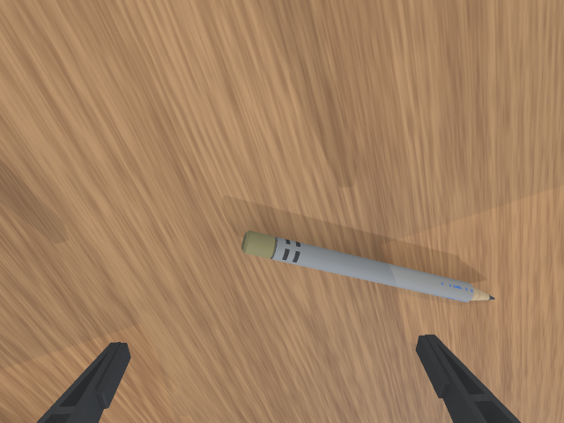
Can you tell if the pen at (359,267) is more than 20 cm away from the camera?

no

Can you tell if pixel (218,399) is more than 8 cm away from the camera?

yes

Can you tell if pixel (98,275) is more than 26 cm away from the camera?

no

Can you tell if pixel (224,234) is more than 21 cm away from the camera?

no

Can you tell if pixel (100,168) is more than 30 cm away from the camera?

no

